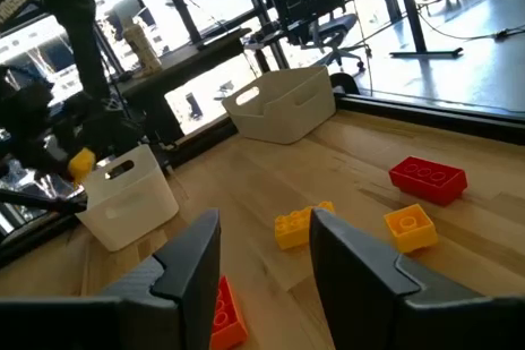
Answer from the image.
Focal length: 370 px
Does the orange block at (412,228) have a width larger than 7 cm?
Nope
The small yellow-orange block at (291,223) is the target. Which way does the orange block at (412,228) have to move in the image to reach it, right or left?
Left
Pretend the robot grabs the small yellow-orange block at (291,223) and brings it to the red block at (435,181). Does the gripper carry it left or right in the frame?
Right
